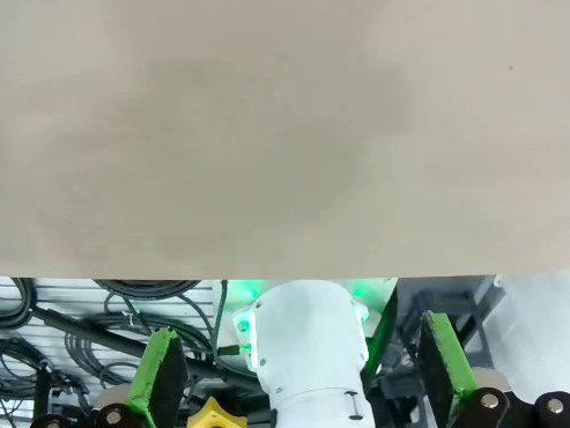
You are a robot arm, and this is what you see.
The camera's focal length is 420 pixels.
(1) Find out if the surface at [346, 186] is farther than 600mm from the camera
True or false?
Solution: False
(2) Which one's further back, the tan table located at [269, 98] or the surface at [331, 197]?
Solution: The surface at [331, 197], by depth.
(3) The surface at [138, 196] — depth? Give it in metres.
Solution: I'd estimate 0.251m.
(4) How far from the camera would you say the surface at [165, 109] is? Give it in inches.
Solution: About 8.6in.
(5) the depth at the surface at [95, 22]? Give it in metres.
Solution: 0.187m, roughly.
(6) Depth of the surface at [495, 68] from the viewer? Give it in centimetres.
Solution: Depth: 20.3cm.
